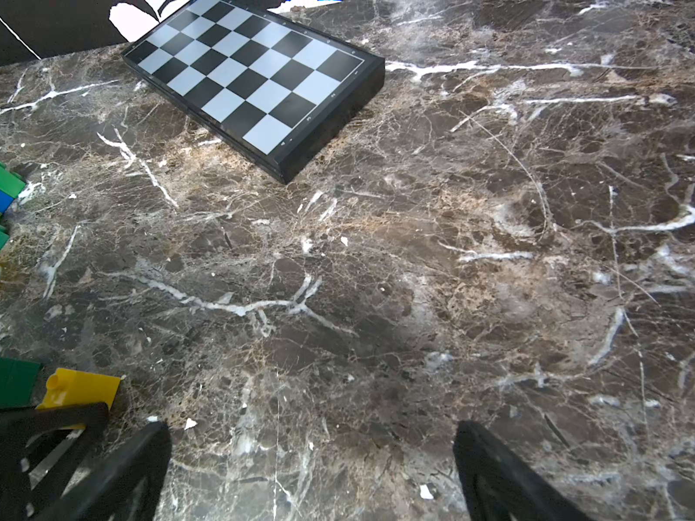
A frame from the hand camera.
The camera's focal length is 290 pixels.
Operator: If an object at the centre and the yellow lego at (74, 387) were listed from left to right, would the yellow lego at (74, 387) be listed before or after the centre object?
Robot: Before.
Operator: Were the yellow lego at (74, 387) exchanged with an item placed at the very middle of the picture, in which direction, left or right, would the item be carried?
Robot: Left.
